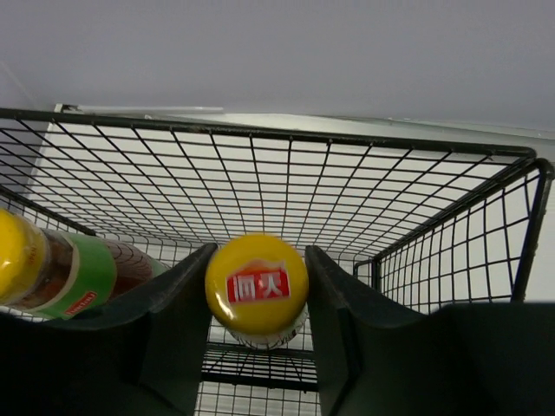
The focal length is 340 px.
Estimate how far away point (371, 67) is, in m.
0.31
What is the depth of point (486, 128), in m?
0.38
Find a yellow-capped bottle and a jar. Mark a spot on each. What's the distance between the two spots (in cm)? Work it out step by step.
Yellow-capped bottle: pixel (257, 276), depth ≈ 10.6 cm
Jar: pixel (56, 273), depth ≈ 12.5 cm
Difference across the image ≈ 7.6 cm
Depth difference = 12.5 − 10.6 = 1.9 cm
Distance = √(difference across the image² + depth difference²) = √(7.6² + 1.9²) = 7.8 cm
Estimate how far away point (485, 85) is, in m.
0.32
